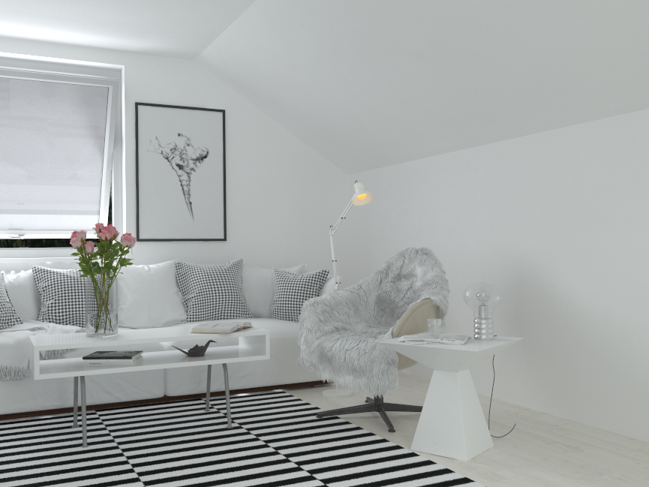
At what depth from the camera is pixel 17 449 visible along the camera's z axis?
322cm

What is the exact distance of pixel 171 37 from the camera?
476cm

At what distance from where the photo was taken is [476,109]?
3.99 metres

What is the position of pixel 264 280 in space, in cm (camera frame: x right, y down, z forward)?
(-46, 28, 503)

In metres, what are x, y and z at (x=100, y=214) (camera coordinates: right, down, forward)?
(-1.82, -0.23, 5.40)

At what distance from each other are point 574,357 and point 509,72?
1583mm

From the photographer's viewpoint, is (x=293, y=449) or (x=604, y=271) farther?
(x=604, y=271)

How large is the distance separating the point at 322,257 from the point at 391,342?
2737 millimetres

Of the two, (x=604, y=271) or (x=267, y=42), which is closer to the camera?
(x=604, y=271)

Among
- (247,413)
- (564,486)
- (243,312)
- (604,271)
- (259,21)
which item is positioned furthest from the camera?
(243,312)

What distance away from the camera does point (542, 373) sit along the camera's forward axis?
388 cm

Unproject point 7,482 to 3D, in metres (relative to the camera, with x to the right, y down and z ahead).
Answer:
(-1.32, 1.00, 2.75)

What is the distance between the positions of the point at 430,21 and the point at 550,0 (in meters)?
0.69

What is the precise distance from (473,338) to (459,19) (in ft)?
5.18

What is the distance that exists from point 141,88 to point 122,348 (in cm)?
216

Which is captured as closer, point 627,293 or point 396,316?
point 627,293

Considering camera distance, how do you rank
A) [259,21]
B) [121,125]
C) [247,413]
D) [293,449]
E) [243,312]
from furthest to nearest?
[121,125], [243,312], [259,21], [247,413], [293,449]

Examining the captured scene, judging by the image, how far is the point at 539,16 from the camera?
9.99 feet

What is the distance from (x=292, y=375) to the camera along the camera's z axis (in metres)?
4.50

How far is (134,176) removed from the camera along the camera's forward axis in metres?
5.10

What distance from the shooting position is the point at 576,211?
3.65 meters

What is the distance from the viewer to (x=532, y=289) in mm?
3946

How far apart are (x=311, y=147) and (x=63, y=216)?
2.13 metres
